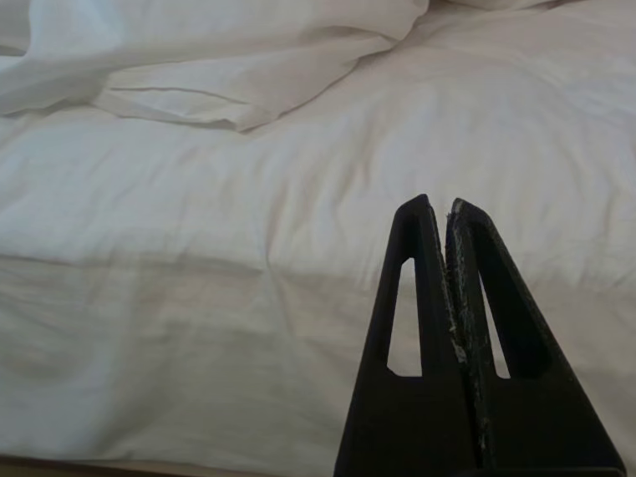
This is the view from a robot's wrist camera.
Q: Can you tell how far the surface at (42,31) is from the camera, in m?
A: 0.473 m
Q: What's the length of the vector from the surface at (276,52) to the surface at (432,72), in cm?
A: 14.5 cm
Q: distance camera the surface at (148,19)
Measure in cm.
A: 45.3 cm
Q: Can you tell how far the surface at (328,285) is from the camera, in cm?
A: 35.6 cm
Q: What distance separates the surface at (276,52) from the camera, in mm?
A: 449 mm
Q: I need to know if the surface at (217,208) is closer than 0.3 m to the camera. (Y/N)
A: N
